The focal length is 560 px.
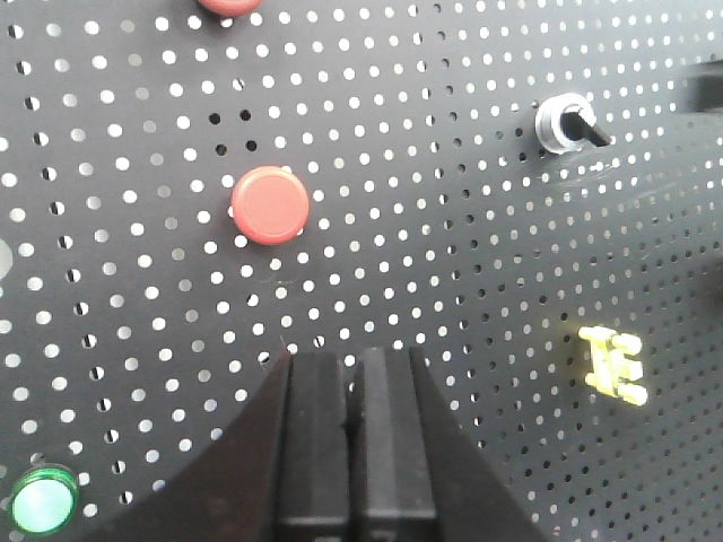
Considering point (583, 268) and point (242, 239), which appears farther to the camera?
point (583, 268)

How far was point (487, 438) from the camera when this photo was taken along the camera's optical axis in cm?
36.2

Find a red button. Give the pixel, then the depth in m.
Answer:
(269, 203), 0.279 m

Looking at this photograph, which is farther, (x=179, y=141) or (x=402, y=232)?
(x=402, y=232)

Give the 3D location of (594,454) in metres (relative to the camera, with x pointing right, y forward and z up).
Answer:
(0.176, 0.402, -0.148)

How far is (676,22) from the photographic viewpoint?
414 mm

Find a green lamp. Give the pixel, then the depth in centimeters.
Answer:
(44, 499), 24.8 centimeters

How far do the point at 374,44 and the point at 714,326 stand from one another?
35.5 cm

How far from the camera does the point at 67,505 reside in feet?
0.82

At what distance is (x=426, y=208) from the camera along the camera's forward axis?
1.102 feet

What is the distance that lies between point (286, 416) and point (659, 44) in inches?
17.01

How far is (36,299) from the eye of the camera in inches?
10.17

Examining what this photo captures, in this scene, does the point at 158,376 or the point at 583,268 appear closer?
the point at 158,376

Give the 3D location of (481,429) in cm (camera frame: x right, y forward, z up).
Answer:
(8.6, 36.0, -11.7)

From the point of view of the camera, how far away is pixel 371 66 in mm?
319

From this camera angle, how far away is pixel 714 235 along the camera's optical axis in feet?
1.47

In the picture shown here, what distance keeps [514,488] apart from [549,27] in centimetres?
30.3

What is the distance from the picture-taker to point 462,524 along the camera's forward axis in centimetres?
6.5

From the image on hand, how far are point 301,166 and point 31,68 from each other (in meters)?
0.13
